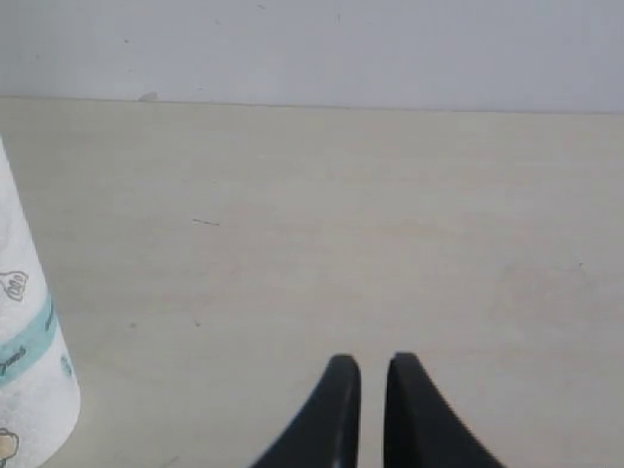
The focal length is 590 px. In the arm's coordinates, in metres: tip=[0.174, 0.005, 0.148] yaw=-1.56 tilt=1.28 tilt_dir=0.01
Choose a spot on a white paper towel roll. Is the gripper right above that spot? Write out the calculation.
White paper towel roll: pixel (24, 361)
Spot straight below the gripper: below the image
Offset right in the image ≈ -0.155 m
Offset up in the image ≈ 0.102 m
Image right, in the arm's axes = (cos(yaw), sin(yaw)) = (cos(-1.56), sin(-1.56)) = (0.011, -1.000)
Image up, in the arm's axes = (-sin(yaw), cos(yaw)) = (1.000, 0.011)
Move = offset right · image right + offset up · image up = -0.155 · (0.011, -1.000) + 0.102 · (1.000, 0.011) = (0.100, 0.156) m
Target = tip + move = (0.174, 0.005) + (0.100, 0.156) = (0.274, 0.161) m
Length of the move = √(0.100² + 0.156²) = 0.185 m
Lined up (within 0.02 m)? 0.185 ≥ 0.02, so no
